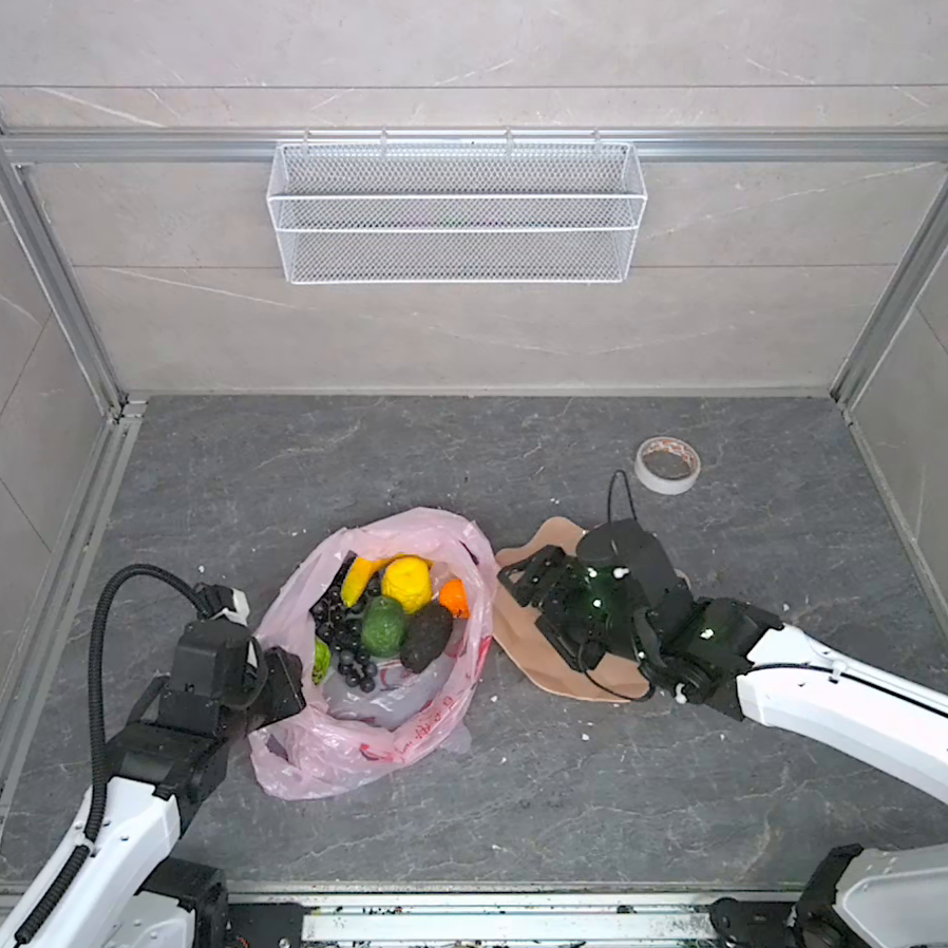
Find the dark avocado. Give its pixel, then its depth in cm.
(428, 629), 92.2 cm
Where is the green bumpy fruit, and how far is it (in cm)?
(384, 624), 91.3 cm
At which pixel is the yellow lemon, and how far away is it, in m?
(410, 579), 0.955 m
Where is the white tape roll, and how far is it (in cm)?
(652, 480), 110.9 cm
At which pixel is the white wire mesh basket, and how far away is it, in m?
(560, 226), 0.893 m
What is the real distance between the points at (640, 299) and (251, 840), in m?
0.864
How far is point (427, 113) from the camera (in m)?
0.913
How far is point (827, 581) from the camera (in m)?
1.022
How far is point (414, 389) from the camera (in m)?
1.250
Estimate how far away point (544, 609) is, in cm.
71.5
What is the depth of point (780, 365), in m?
1.227
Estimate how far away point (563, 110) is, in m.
0.914
